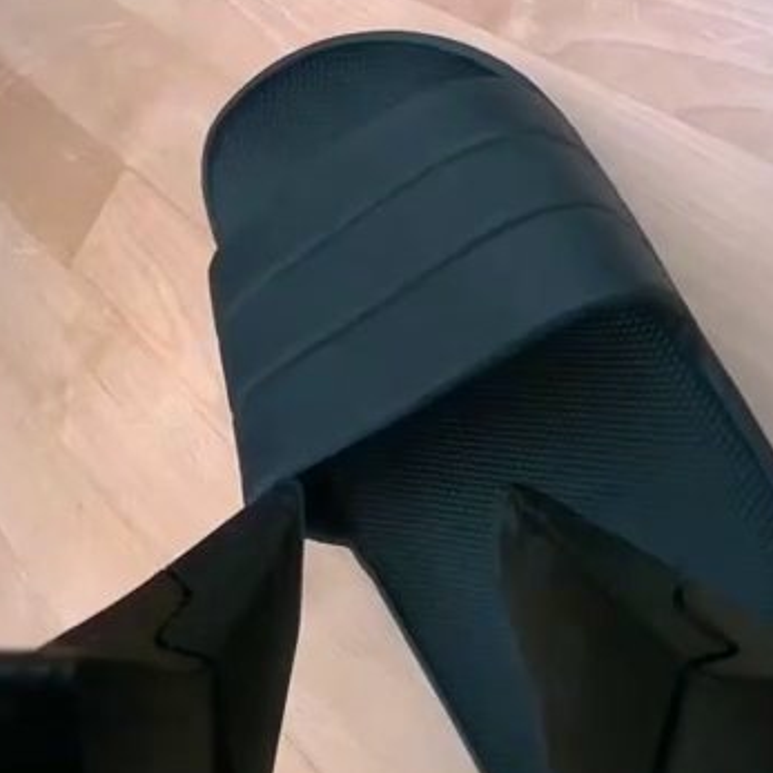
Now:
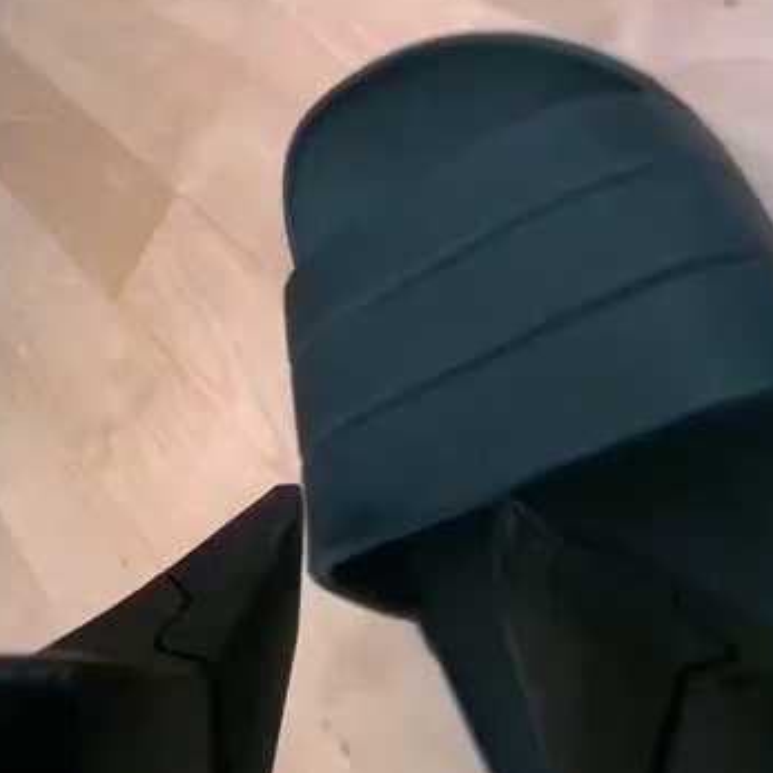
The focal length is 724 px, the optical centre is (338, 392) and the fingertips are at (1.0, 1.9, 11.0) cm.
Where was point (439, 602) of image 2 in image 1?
[368, 527]
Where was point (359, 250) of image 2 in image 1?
[271, 226]
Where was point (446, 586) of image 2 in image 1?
[372, 512]
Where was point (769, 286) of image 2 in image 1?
[586, 225]
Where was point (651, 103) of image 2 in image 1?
[505, 86]
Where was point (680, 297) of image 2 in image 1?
[518, 241]
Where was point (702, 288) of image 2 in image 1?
[535, 232]
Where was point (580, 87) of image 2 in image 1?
[447, 74]
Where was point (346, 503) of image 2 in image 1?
[271, 440]
